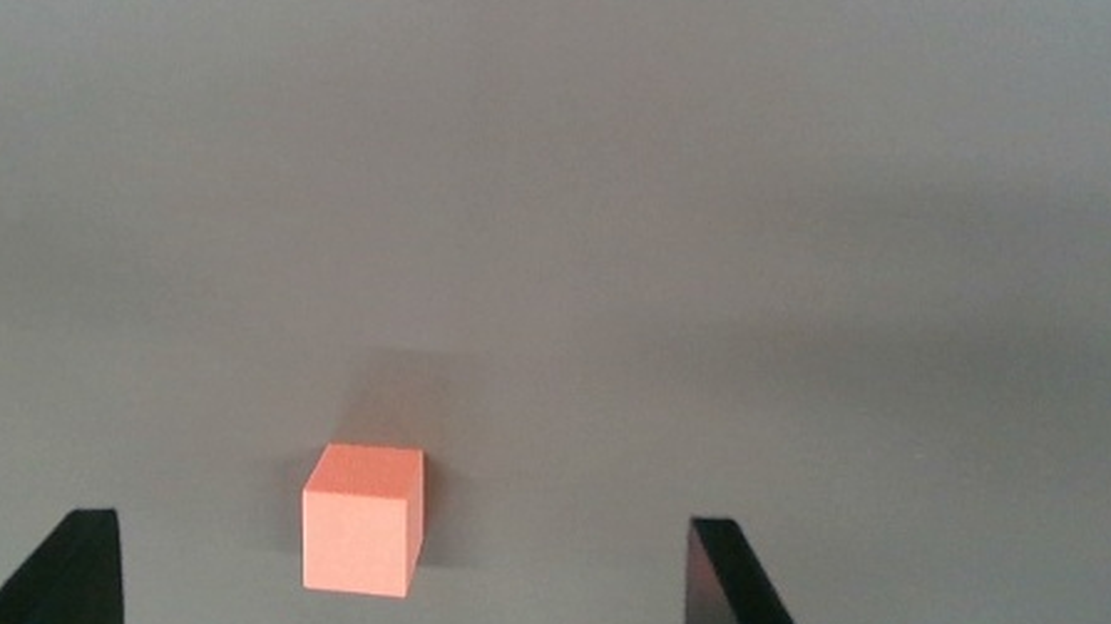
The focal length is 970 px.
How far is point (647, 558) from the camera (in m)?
0.597
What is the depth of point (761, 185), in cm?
53.5
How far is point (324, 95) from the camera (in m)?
0.547
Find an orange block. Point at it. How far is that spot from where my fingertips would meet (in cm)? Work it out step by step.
Where the fingertips would meet: pixel (412, 535), depth ≈ 16.4 cm
Orange block: pixel (364, 523), depth ≈ 54.5 cm
Ahead = object depth - fingertip depth = 54.5 - 16.4 = 38.1 cm
Right of the fingertips ≈ -5.3 cm
Down from the fingertips ≈ 13.2 cm
Total distance = √(ahead² + right² + down²) = √(38.1² + (-5.3)² + 13.2²) = 40.7 cm
